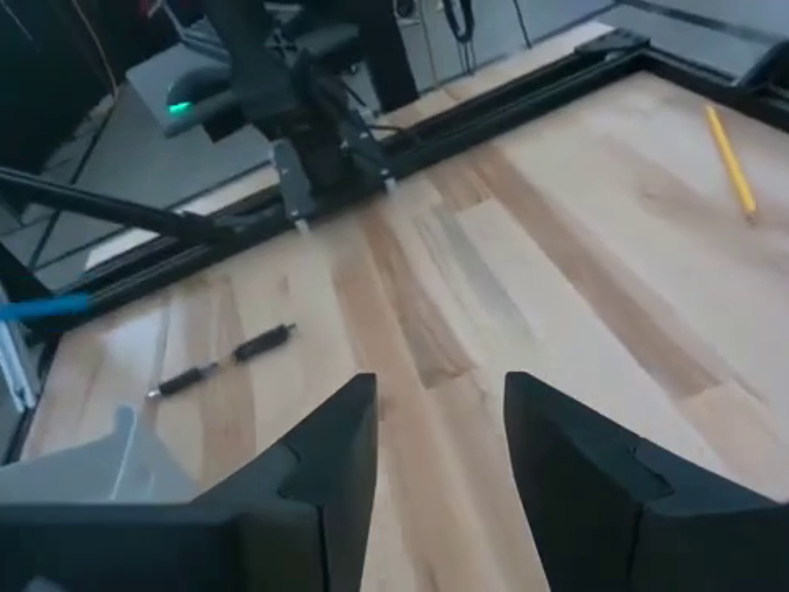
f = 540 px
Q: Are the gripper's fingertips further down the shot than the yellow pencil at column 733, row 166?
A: Yes.
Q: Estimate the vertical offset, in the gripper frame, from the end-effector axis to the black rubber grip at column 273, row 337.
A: Move 13.8 cm down.
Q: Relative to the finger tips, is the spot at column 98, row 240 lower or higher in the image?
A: In the image, the spot at column 98, row 240 appears higher than the finger tips.
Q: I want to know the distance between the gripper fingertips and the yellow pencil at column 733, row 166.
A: It measures 43.4 cm.
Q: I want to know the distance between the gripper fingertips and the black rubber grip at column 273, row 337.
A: It measures 37.1 cm.
